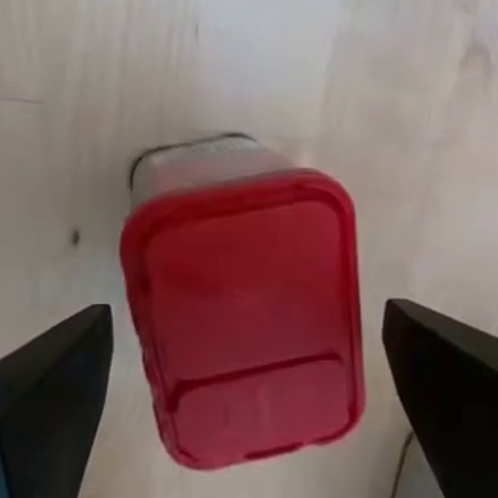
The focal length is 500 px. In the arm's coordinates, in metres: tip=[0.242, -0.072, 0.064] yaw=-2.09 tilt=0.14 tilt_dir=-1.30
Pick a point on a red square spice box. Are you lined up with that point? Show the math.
Red square spice box: at (243, 316)
Spot straight below the gripper: (245, 323)
Gap right in the image ≈ -0.003 m
Gap up in the image ≈ 0.005 m
Image right, in the arm's axes = (cos(yaw), sin(yaw)) = (cos(-2.09), sin(-2.09)) = (-0.496, -0.868)
Image up, in the arm's axes = (-sin(yaw), cos(yaw)) = (0.868, -0.496)
Move = gap right · image right + gap up · image up = -0.003 · (-0.496, -0.868) + 0.005 · (0.868, -0.496) = (0.006, 0.000) m
Goal = tip + move = (0.242, -0.072) + (0.006, 0.000) = (0.248, -0.072) m
Distance to move = √(0.006² + 0.000²) = 0.006 m
Lined up (within 0.02 m)? 0.006 < 0.02, so yes
